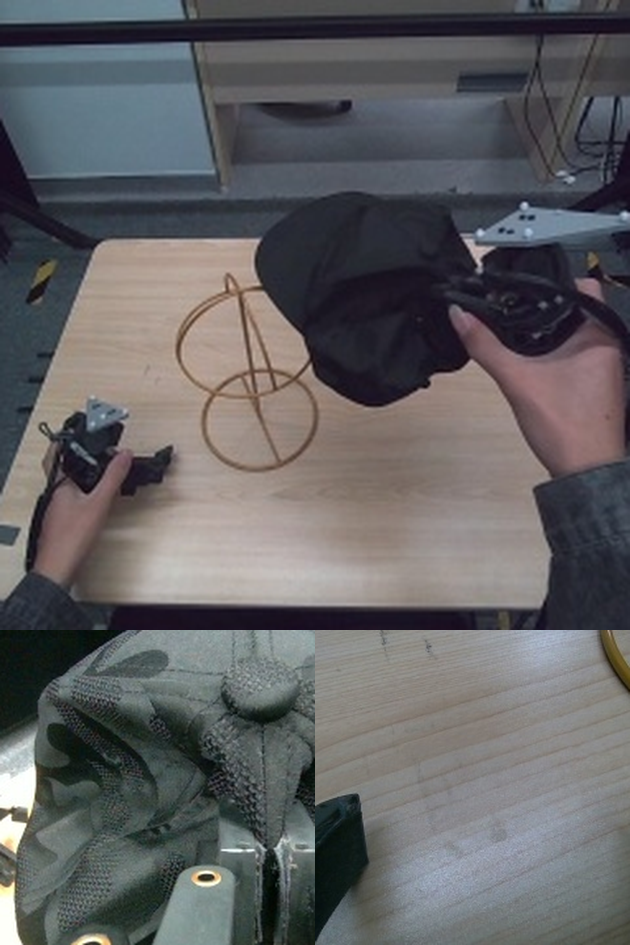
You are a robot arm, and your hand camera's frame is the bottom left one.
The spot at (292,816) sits 8.3 centimetres from the camera.
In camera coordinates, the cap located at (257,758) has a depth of 8.2 centimetres.
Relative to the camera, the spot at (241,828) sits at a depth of 8.2 centimetres.
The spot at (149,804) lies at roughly 10.3 centimetres from the camera.
